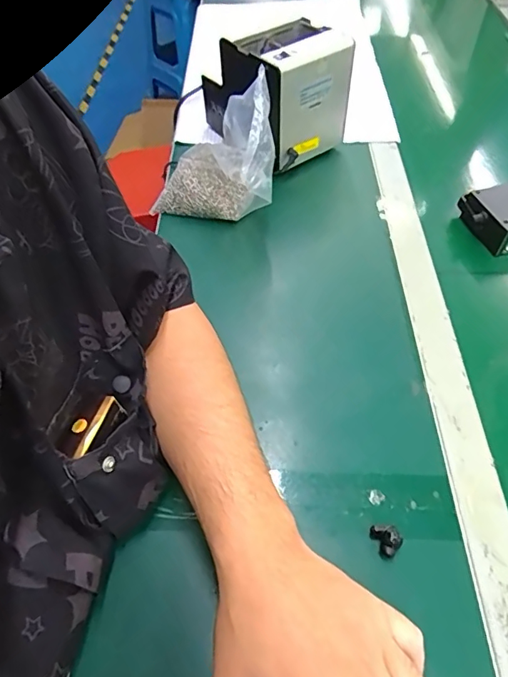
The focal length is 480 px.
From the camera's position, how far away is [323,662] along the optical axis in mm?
267

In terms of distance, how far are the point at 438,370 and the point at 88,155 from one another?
368mm

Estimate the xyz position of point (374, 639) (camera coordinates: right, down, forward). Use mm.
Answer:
(72, 179, 283)

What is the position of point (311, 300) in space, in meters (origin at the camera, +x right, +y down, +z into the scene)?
(0.066, -0.044, 0.549)

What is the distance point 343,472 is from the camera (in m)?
0.42

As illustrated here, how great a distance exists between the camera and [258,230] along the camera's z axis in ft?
2.00

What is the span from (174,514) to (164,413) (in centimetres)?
9.4

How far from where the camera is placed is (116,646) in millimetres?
350

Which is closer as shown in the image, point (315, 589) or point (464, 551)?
point (315, 589)

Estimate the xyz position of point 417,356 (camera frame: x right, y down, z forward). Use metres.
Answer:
(0.166, 0.019, 0.484)

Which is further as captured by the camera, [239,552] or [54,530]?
[54,530]

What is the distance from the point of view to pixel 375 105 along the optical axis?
2.616ft

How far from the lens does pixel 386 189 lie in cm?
64.9

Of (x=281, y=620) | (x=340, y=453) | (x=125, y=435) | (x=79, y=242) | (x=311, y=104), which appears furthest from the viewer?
(x=311, y=104)

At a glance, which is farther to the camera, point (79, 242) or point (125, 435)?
point (125, 435)

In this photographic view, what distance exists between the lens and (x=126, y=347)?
363 mm

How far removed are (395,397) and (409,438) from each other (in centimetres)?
4.3

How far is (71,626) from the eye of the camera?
324 mm

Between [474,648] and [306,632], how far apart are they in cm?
14.7

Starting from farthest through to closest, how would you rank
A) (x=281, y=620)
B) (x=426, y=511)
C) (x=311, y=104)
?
(x=311, y=104), (x=426, y=511), (x=281, y=620)

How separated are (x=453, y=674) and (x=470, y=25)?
1342 mm

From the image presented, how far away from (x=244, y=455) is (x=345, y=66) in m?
0.53

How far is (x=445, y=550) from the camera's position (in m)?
0.38
